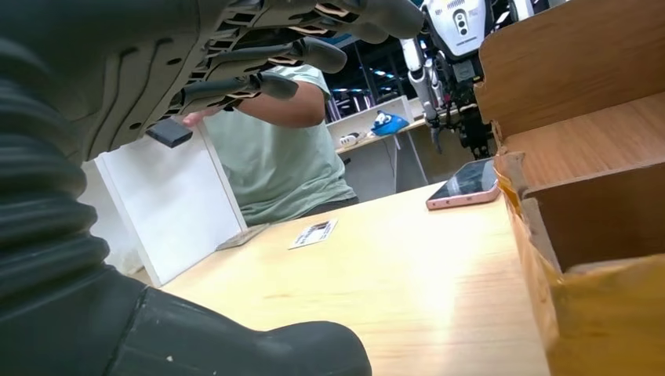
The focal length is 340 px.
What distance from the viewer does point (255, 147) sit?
3.016 ft

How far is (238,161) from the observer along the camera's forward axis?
936 millimetres

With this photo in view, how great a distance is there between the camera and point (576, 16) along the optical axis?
166mm

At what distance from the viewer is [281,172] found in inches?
36.21

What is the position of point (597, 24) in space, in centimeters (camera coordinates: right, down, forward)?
(13.0, -8.2, 16.5)

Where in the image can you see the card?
[311,233]

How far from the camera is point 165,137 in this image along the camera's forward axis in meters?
0.460

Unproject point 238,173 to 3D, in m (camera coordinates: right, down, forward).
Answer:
(-0.259, -0.050, 0.938)

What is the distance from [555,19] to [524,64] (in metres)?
0.024

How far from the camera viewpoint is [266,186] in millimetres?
918

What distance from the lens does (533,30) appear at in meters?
0.174

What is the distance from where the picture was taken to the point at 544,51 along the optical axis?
176mm
